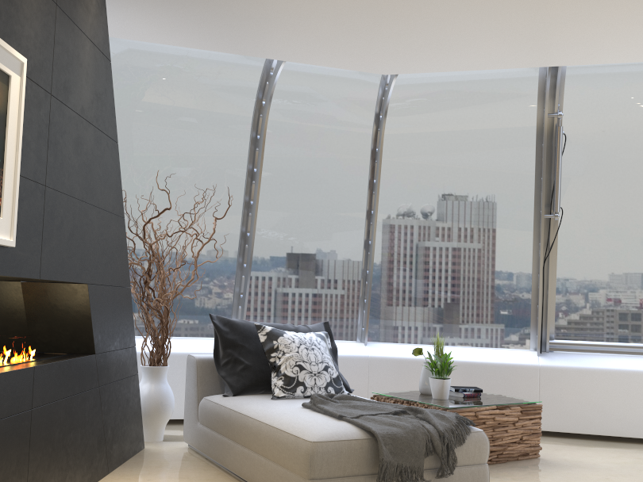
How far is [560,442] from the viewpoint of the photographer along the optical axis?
5914 mm

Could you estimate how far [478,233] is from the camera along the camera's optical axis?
6.68m

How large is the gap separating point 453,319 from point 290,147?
2.31 meters

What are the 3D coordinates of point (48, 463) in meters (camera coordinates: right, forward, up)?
(-1.33, 3.40, -1.08)

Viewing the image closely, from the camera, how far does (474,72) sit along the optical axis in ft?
20.2

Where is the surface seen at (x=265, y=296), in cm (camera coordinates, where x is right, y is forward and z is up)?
(-54, 679, -53)

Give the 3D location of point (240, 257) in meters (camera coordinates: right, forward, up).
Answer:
(-0.76, 6.61, -0.15)

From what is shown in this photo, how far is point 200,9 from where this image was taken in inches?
174

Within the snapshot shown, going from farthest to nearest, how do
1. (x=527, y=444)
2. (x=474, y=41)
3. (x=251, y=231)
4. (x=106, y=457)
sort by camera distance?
(x=251, y=231) > (x=527, y=444) > (x=474, y=41) > (x=106, y=457)

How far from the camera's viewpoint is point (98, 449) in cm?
411

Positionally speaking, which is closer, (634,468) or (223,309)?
(634,468)

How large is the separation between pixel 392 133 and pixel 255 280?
191 cm

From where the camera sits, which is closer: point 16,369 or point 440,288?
point 16,369

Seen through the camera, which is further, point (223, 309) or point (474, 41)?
point (223, 309)

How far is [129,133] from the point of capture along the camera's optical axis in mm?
6122

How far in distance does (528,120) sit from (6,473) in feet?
16.8

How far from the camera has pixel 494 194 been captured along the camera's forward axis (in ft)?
21.6

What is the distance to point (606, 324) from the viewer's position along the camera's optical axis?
6535mm

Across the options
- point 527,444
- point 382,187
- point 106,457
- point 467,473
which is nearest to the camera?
point 467,473

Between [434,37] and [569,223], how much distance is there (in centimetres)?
258

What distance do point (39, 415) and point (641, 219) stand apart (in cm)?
525

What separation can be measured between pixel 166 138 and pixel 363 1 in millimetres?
2610

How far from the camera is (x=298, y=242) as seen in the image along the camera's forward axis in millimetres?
6767
